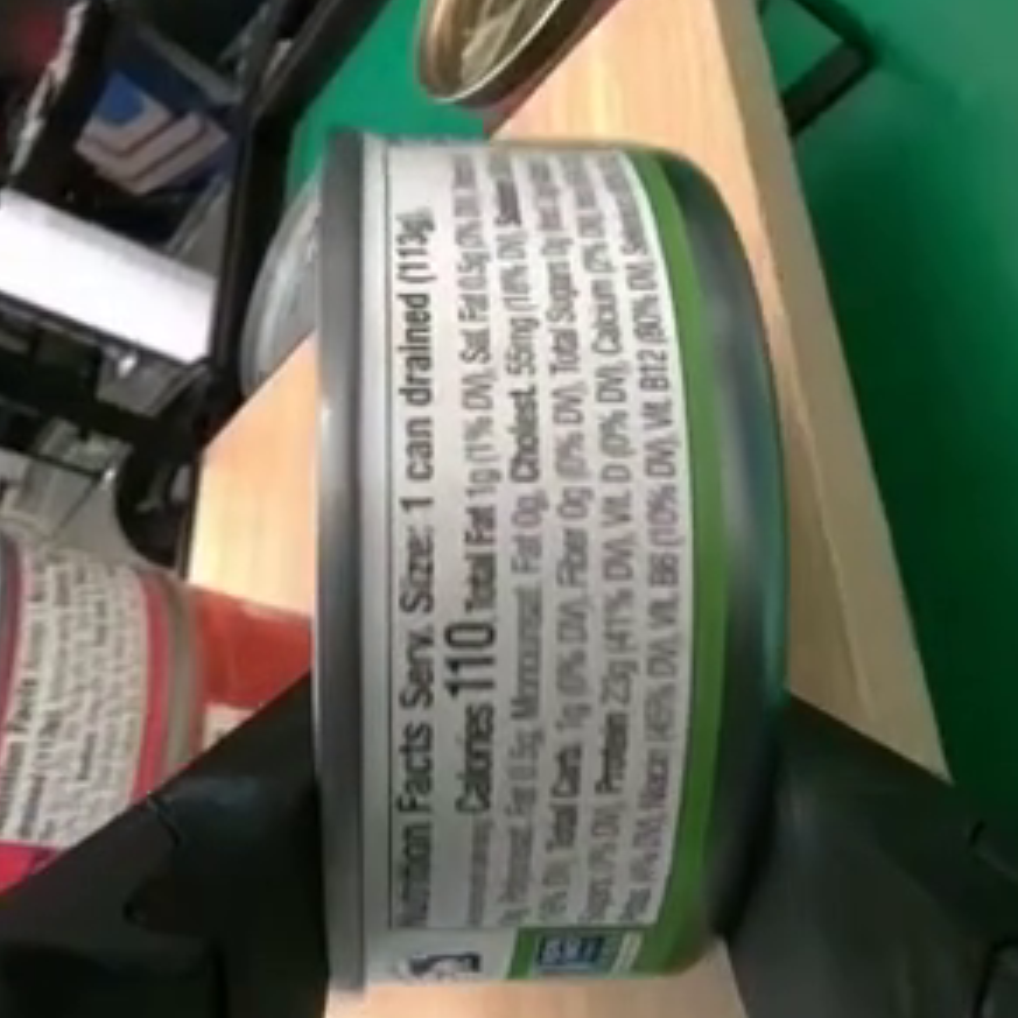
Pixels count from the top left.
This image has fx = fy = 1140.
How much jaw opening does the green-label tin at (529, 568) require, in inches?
Something like 1.3in.
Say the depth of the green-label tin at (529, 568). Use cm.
The camera is 7.9cm from the green-label tin at (529, 568).
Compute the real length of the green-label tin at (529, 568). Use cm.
Roughly 6.9cm.
